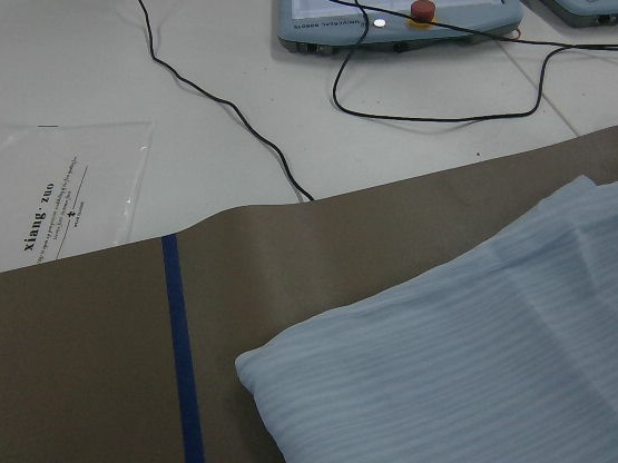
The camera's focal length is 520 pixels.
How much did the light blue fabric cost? I can't tell from a photo.
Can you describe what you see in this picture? A light blue cloth lies on a brown surface with a dark blue stripe, and beyond it are a clear plastic bag with printed text, black cables and blue-grey devices, one with a red button, on a white surface.
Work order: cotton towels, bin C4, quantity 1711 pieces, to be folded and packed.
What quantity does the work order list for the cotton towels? The work order lists 1711 pieces.
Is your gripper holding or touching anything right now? No gripper contact is visible.
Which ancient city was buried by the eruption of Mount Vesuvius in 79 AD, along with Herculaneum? Pompeii was buried by that eruption.
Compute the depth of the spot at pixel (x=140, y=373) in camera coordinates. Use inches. 11.5
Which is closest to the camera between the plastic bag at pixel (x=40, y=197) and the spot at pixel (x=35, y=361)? spot at pixel (x=35, y=361)
